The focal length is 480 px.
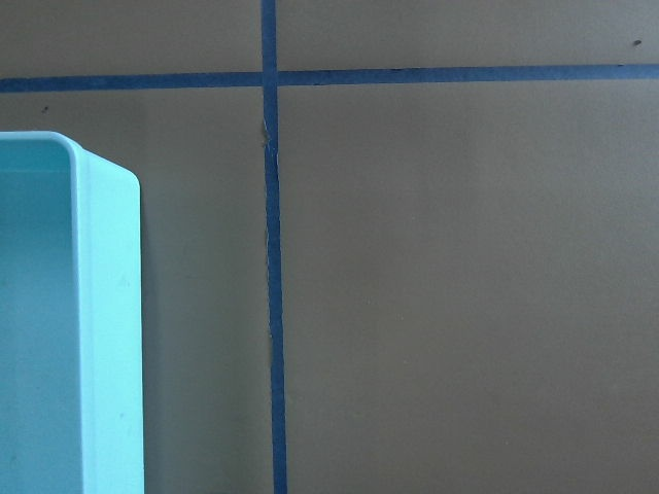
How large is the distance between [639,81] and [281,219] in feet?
0.898

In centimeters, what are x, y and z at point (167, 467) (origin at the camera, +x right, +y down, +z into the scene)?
(-12.1, 16.5, 35.3)

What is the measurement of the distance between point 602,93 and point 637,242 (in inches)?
4.34

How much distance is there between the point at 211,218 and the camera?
34.3cm

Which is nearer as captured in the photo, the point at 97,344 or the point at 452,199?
the point at 97,344

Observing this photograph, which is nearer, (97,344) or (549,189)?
(97,344)

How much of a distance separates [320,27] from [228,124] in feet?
0.310

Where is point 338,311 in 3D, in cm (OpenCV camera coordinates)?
(0.5, 4.8, 34.7)

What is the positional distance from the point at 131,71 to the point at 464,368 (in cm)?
32.2

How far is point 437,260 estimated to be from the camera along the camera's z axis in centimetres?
34.5

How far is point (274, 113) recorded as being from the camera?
339mm

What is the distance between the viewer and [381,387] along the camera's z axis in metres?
0.350

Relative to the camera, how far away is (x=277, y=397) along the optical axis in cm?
35.1

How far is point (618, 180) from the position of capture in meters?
0.341

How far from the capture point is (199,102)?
13.33 inches

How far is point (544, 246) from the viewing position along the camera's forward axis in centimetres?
34.4

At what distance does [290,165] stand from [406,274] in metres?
0.115

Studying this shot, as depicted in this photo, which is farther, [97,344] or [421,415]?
[421,415]

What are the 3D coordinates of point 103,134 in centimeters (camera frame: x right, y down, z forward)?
(-16.2, -7.9, 34.0)

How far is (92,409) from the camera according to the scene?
258 millimetres

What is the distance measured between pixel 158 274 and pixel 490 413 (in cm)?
26.4
